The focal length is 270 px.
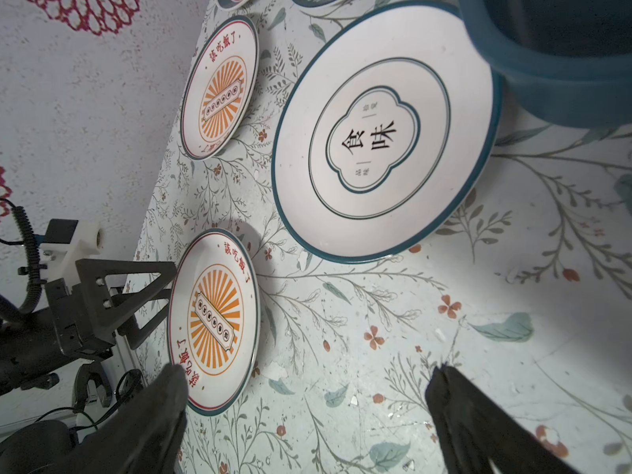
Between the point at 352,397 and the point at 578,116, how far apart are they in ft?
0.632

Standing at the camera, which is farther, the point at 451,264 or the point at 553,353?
the point at 451,264

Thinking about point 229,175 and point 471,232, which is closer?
point 471,232

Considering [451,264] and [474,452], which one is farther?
[451,264]

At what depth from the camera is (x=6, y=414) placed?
0.523 meters

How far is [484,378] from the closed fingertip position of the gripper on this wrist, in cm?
10.8

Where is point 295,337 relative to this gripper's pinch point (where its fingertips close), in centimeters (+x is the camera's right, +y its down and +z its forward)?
(-1.6, 3.3, 13.6)

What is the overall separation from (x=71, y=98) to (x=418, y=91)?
0.527 meters

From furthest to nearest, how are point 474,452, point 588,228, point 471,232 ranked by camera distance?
point 471,232, point 588,228, point 474,452

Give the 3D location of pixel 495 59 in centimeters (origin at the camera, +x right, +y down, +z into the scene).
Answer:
(6.5, -6.0, 9.5)

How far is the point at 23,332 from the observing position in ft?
0.757

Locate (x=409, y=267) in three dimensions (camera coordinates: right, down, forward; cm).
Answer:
(6.2, 1.9, 17.8)

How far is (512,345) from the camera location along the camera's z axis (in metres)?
0.140

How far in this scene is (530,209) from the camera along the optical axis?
0.467ft

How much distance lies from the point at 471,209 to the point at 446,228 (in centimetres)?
1.7

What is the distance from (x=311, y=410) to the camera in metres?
0.211

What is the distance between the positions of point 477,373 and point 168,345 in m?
0.341

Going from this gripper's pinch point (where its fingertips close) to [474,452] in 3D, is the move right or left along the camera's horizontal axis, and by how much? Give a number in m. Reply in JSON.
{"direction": "right", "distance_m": 0.050}

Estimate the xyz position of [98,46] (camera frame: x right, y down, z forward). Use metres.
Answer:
(-0.348, -0.286, 0.411)

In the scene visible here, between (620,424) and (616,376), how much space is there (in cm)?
1.8

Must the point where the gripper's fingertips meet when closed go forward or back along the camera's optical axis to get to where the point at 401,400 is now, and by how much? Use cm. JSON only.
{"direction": "forward", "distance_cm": 7.5}

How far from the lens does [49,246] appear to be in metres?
0.270

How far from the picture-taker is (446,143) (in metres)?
0.167

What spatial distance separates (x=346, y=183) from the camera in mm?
213

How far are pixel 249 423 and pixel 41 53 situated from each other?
0.548 meters

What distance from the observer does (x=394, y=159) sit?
190 mm

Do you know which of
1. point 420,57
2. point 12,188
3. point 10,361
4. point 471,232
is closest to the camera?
point 471,232
